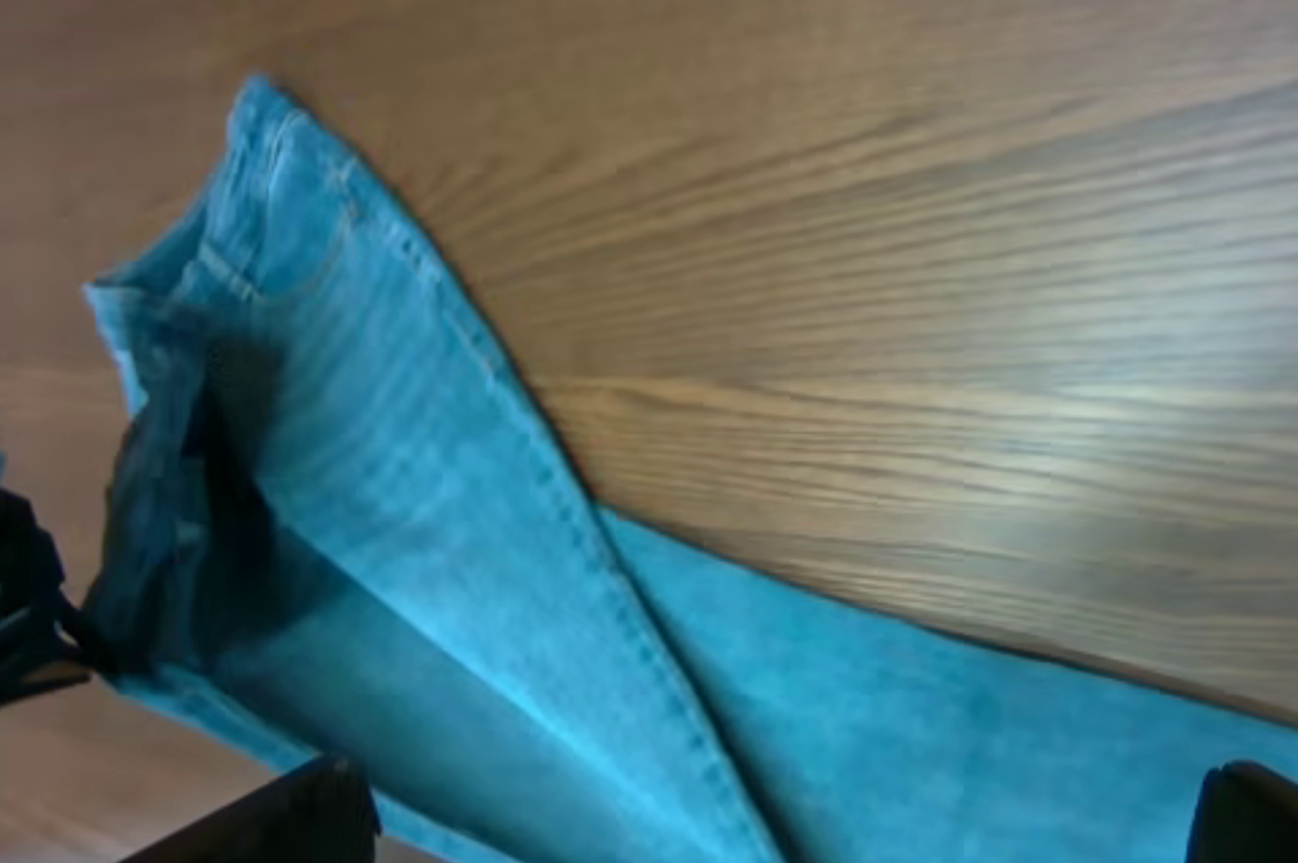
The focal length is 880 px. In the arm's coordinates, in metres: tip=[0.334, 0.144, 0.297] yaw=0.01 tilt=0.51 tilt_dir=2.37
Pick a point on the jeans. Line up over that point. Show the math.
Jeans: at (805, 788)
Going straight down, the gripper lands at: (1048, 520)
Offset right in the picture ~ -0.108 m
Offset up in the picture ~ -0.137 m
Picture right, in the arm's axes = (cos(yaw), sin(yaw)) = (cos(0.01), sin(0.01)) = (1.000, 0.010)
Picture up, in the arm's axes = (-sin(yaw), cos(yaw)) = (-0.010, 1.000)
Move = offset right * picture right + offset up * picture up = -0.108 * (1.000, 0.010) + (-0.137) * (-0.010, 1.000) = (-0.107, -0.138) m
Goal = tip + move = (0.334, 0.144) + (-0.107, -0.138) = (0.227, 0.006) m
Distance to move = sqrt((-0.107)**2 + (-0.138)**2) = 0.175 m
Lined up before moving (within 0.02 m)? 0.175 >= 0.02, so no
